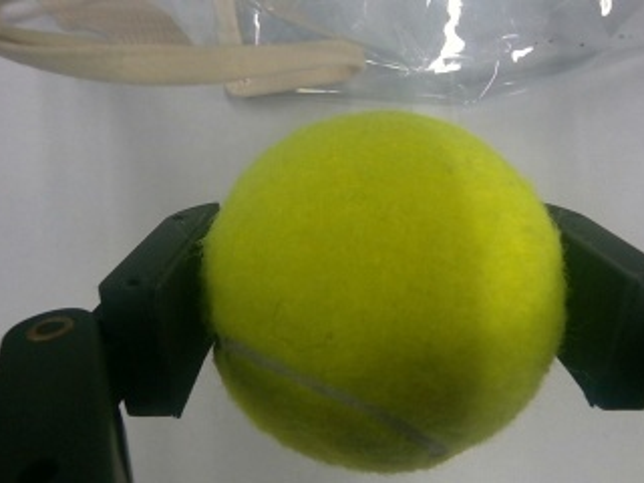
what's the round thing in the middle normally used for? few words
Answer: playing tennis
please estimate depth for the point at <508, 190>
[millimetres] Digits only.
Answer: 81
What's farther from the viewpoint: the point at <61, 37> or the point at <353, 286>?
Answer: point at <61, 37>
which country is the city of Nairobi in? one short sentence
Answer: Nairobi is in Kenya.
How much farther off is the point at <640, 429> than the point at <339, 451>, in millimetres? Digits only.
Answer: 128
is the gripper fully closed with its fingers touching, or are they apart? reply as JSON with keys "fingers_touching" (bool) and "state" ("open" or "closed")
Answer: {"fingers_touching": false, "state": "open"}
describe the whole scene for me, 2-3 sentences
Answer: A fuzzy yellow-green tennis ball sits between two dark gripper fingers, over a plain white surface. Behind it, at the top of the frame, is some shiny clear plastic with beige fabric trim, which looks like part of a bag.
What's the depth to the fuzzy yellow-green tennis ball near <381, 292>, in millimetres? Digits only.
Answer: 69
